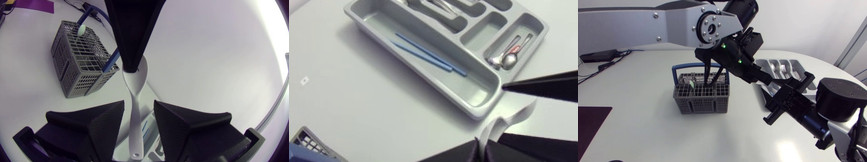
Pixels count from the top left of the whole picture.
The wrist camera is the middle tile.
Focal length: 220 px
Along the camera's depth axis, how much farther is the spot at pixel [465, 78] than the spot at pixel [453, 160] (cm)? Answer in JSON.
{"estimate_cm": 31.7}

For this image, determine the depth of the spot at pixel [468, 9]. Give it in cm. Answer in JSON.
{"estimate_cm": 47.0}

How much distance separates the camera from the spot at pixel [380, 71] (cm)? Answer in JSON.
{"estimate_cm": 40.4}

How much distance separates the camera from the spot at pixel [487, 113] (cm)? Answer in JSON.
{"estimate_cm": 35.3}

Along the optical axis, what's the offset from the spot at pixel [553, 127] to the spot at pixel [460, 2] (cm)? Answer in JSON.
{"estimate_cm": 14.5}

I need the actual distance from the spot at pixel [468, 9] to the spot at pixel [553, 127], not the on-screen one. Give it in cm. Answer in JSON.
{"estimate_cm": 31.0}

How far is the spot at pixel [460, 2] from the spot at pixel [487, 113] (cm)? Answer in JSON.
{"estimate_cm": 26.8}

